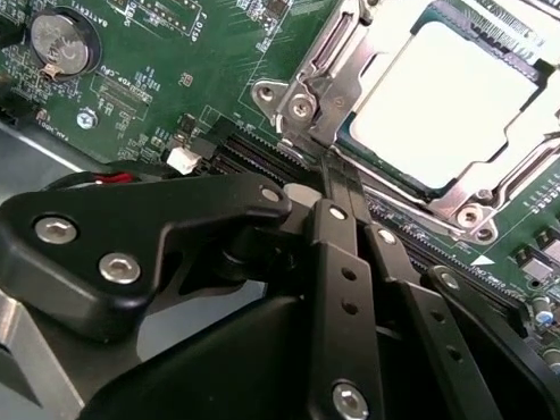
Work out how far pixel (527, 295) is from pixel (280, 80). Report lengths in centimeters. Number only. 12.8
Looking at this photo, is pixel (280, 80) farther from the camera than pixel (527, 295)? nope
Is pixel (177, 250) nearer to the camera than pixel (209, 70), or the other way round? pixel (177, 250)
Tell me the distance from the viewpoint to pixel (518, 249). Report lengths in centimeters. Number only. 16.3
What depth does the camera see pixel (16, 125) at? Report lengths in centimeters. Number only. 16.6
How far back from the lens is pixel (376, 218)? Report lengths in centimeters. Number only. 16.7
